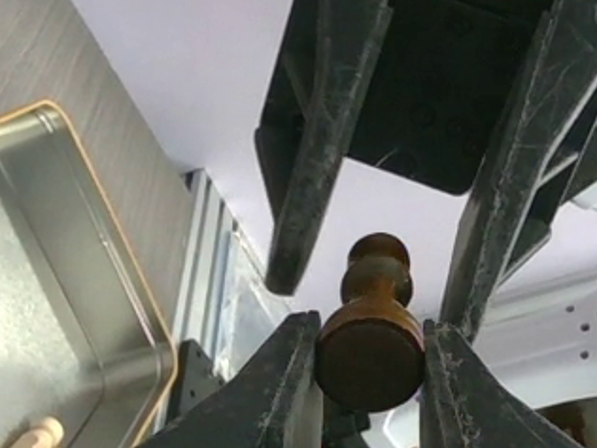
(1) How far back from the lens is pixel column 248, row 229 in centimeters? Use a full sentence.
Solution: Pixel column 248, row 229 is at a depth of 87.2 cm.
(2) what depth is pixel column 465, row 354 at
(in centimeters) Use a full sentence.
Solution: In camera coordinates, pixel column 465, row 354 has a depth of 11.8 cm.
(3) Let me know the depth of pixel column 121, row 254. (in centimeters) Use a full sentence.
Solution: Along the camera's viewing axis, pixel column 121, row 254 is 51.5 cm out.
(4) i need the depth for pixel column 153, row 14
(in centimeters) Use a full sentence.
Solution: Relative to the camera, pixel column 153, row 14 sits at a depth of 69.8 cm.
